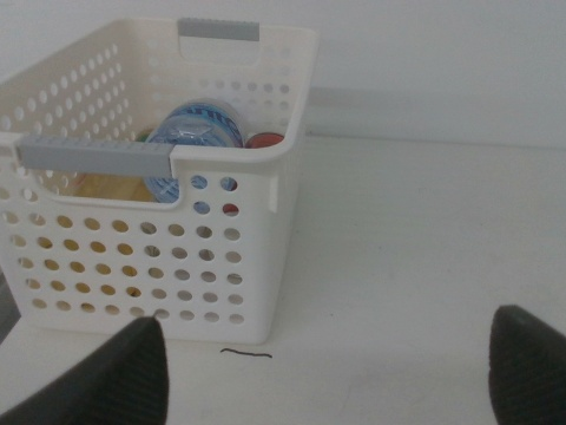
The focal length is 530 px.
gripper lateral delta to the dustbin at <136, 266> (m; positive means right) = -0.101
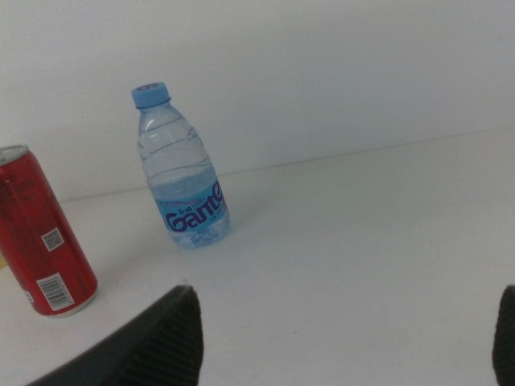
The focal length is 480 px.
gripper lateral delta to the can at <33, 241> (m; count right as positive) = -0.249
